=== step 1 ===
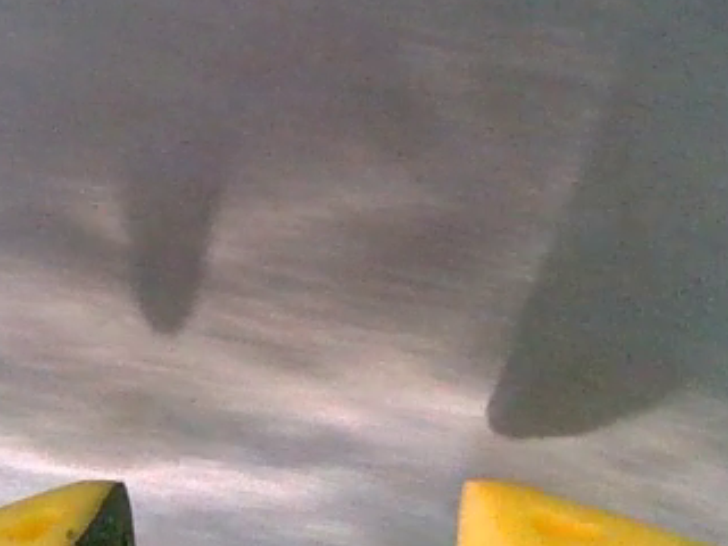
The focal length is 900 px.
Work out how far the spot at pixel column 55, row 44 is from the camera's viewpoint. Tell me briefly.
Estimated at 9.2 cm.
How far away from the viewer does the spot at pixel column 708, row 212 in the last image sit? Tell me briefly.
It's roughly 9.1 cm from the lens.
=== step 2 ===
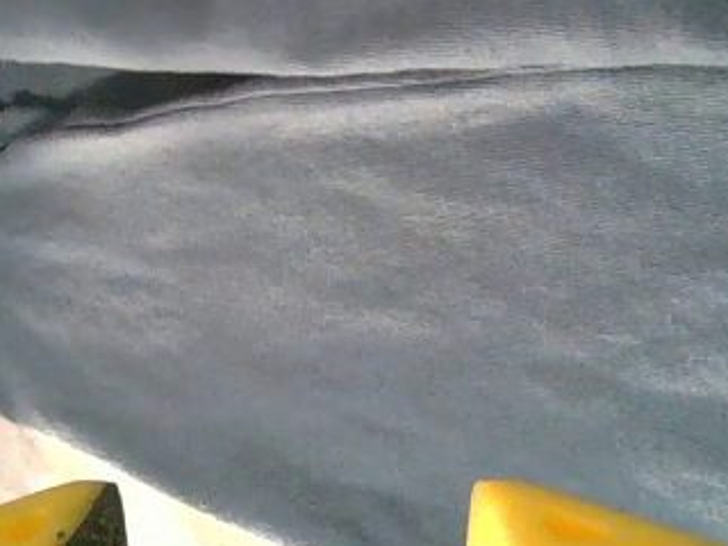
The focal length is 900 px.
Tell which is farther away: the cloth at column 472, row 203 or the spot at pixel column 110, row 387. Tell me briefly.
It would be the spot at pixel column 110, row 387.
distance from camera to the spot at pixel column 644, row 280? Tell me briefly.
15.9 cm or so.
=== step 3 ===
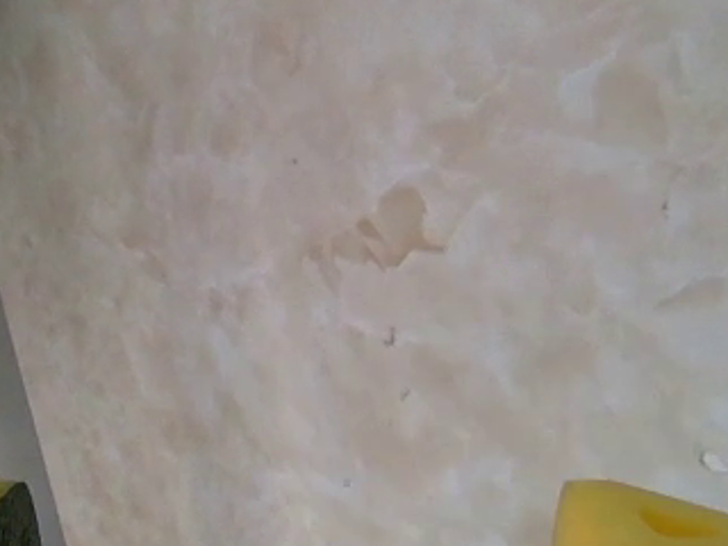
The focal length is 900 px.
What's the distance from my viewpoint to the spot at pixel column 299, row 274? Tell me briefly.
Close to 37.8 cm.
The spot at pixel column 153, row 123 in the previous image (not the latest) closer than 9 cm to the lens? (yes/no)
No.
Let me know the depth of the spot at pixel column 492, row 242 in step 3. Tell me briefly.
The spot at pixel column 492, row 242 in step 3 sits about 29.0 cm away.
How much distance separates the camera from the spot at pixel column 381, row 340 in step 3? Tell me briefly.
Around 34.8 cm.
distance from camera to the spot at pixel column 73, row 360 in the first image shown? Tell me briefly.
About 10.4 cm from the camera.
